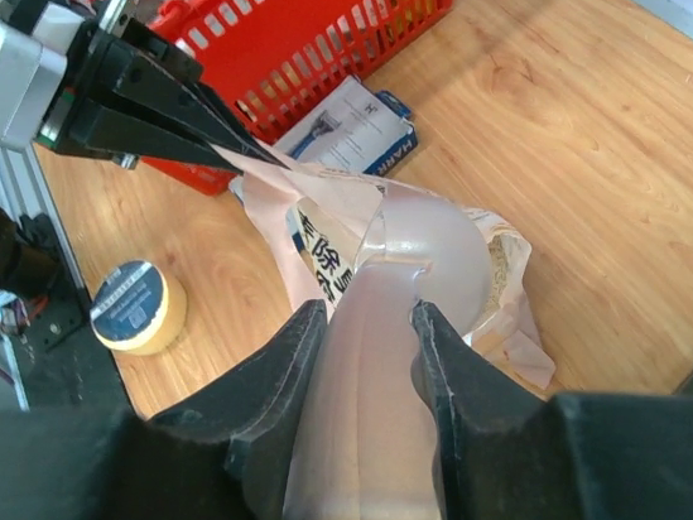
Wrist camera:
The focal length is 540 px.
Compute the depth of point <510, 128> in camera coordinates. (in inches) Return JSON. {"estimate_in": 22.3}
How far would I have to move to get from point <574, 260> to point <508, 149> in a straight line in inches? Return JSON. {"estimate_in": 5.5}
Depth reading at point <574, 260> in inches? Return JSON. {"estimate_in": 19.5}
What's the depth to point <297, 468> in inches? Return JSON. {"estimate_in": 3.9}
